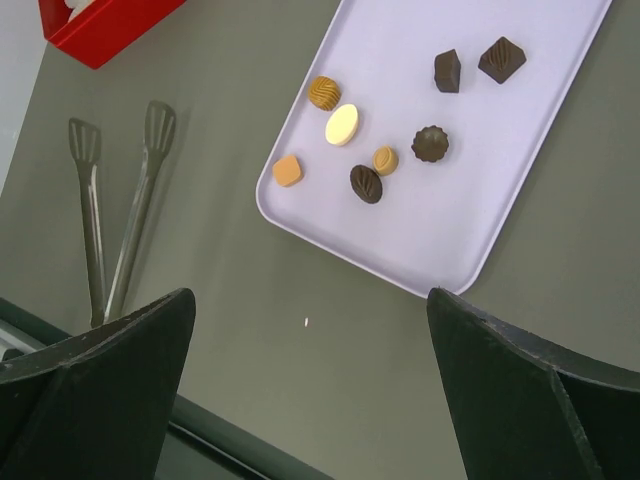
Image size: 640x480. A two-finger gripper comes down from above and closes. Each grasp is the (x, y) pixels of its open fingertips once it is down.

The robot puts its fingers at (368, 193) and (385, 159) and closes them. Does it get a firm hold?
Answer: No

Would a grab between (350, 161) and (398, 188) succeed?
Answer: Yes

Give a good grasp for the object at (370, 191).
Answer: [[352, 219], [397, 131]]

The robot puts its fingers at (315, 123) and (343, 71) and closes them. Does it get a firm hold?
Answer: Yes

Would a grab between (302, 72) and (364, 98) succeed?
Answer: No

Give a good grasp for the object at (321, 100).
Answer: [[305, 114], [346, 77]]

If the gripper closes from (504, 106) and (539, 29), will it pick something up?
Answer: No

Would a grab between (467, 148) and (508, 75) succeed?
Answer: No

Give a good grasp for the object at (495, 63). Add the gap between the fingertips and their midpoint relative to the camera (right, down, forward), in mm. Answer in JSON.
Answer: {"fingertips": [[478, 85], [525, 39]], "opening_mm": 49, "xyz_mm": [149, -148, 318]}

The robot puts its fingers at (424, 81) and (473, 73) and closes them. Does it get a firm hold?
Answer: Yes

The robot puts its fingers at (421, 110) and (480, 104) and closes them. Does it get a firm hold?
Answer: No

